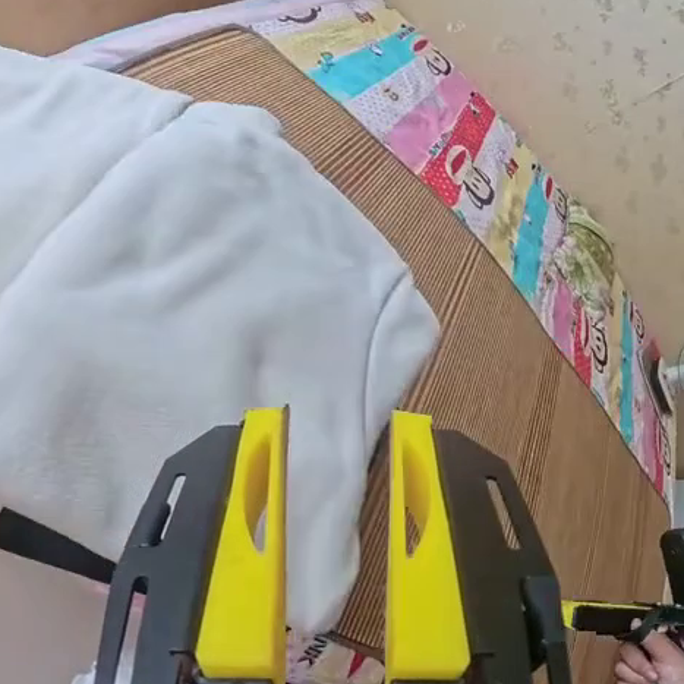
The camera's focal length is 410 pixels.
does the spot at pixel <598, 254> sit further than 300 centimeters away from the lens no
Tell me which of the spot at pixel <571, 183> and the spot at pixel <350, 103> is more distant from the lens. the spot at pixel <571, 183>
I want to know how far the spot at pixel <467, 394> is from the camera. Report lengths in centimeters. 76 centimeters
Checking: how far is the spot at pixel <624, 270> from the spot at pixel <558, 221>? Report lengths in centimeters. 50 centimeters
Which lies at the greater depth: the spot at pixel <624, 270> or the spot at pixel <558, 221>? the spot at pixel <624, 270>
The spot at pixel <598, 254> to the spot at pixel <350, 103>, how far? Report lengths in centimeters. 100 centimeters
